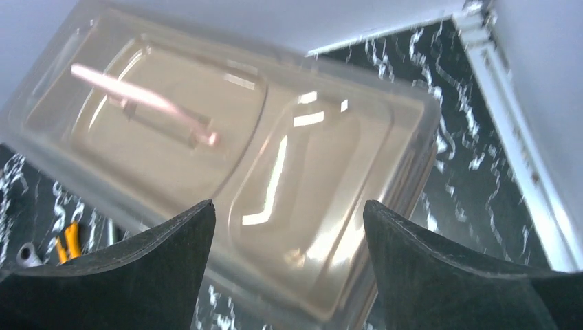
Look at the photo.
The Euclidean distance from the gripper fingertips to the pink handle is 15.3 cm.
